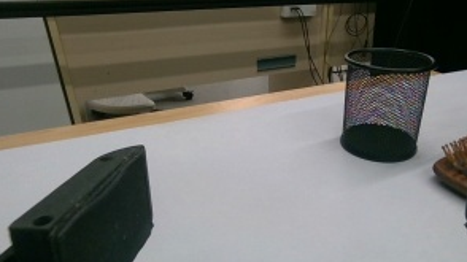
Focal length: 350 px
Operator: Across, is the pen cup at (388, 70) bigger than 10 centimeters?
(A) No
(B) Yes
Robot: A
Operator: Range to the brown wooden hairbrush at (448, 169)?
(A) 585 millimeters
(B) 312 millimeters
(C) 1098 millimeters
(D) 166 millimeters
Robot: B
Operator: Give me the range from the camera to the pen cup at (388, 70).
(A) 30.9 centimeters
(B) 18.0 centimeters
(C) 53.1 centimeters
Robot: A
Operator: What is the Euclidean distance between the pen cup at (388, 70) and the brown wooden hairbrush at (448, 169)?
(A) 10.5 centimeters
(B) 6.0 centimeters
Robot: A
